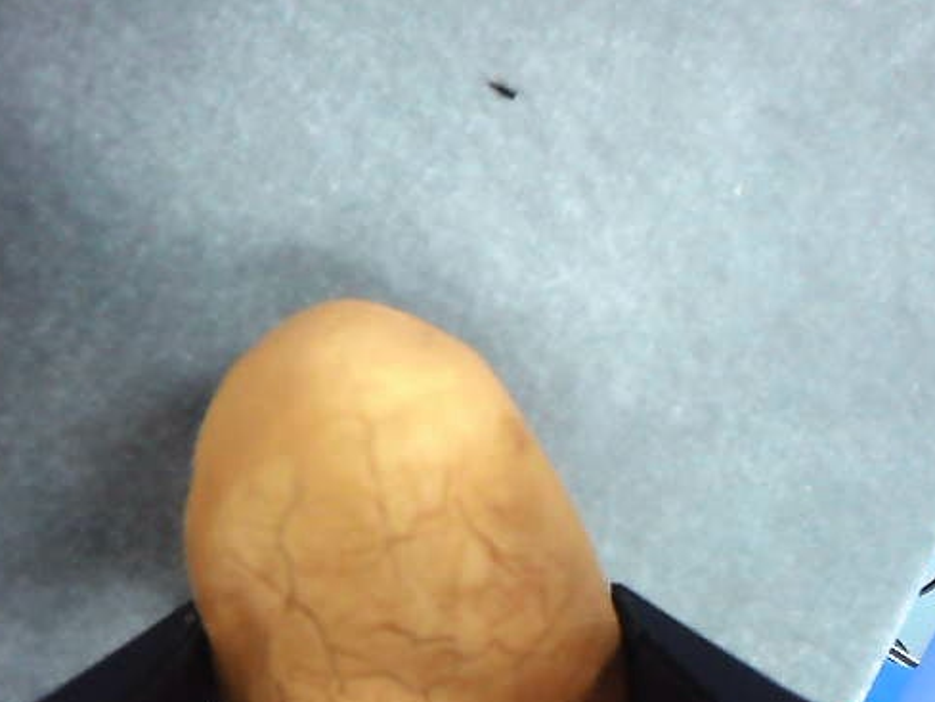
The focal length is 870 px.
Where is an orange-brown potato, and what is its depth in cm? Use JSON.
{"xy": [402, 593], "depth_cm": 10.1}
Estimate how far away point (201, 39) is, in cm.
14.9
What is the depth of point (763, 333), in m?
0.17
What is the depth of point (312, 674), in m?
0.10
